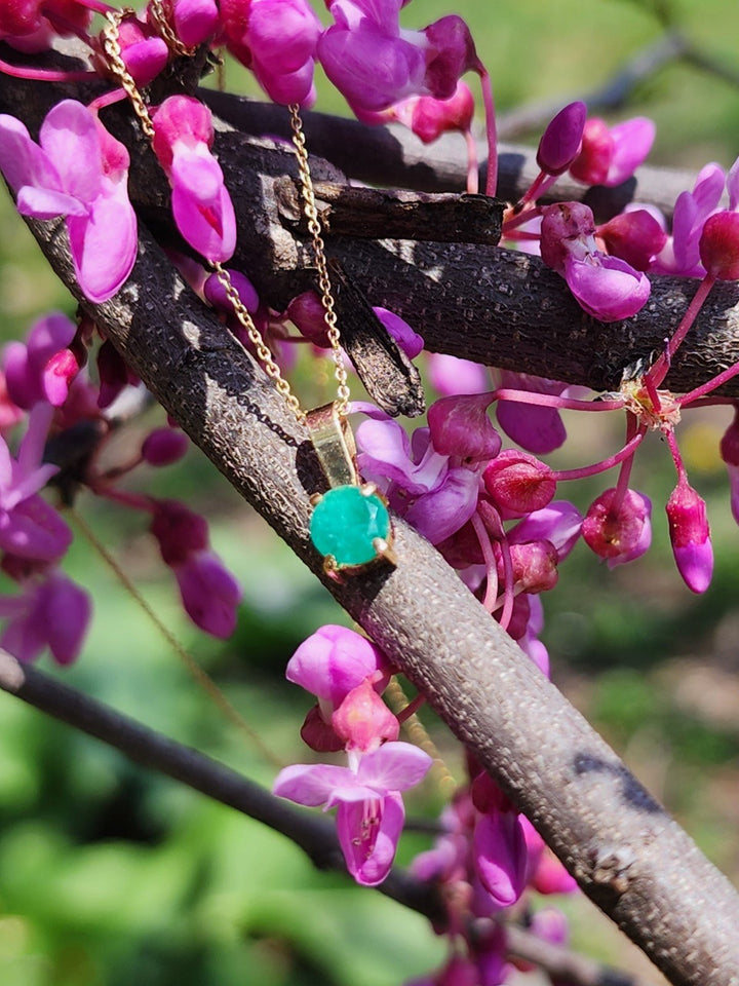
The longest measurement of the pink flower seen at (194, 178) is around 12 millimeters.
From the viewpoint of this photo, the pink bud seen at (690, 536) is 130 millimeters away.
